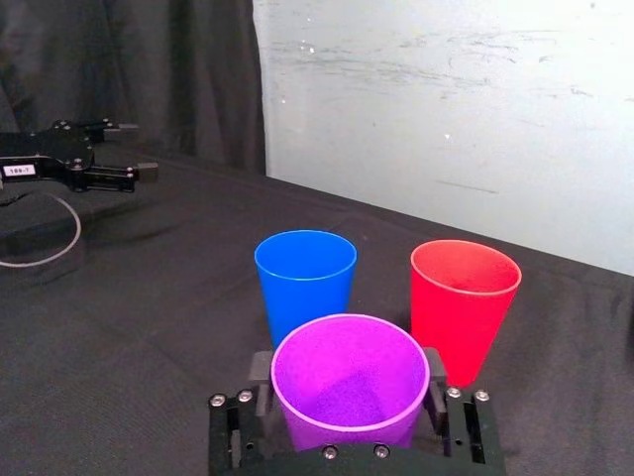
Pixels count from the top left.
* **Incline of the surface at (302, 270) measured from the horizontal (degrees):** 89°
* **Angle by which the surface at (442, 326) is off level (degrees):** 82°
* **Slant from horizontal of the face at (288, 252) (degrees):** 86°
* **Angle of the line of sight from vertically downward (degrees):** 63°
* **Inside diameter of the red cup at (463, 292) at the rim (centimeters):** 6 centimeters
